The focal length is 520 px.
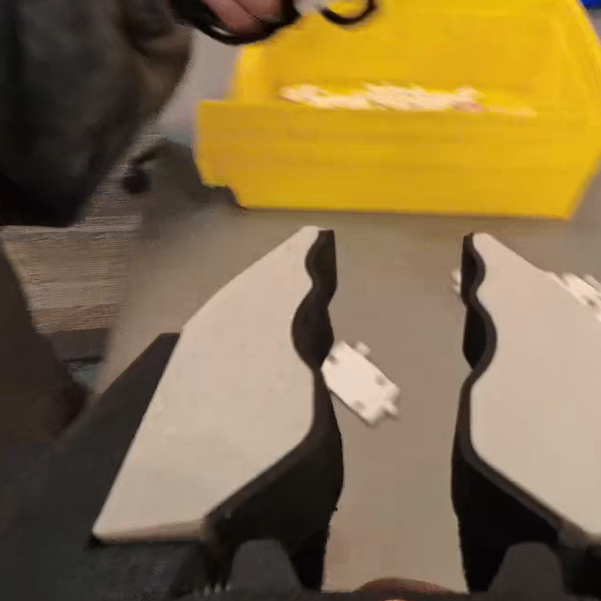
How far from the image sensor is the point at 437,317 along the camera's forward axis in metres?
0.34

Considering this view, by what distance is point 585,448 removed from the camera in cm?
6.6

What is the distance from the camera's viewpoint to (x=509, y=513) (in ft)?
0.21

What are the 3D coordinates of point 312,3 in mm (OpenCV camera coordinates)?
(9, -156, 267)

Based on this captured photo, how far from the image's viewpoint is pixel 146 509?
70 mm

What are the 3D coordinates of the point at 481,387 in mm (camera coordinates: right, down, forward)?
(29, 14, 78)

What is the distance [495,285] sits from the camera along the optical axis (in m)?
0.10

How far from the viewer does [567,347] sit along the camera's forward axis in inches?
3.26

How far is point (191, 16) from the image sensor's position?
32.6 centimetres

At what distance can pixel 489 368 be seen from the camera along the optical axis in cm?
8.1
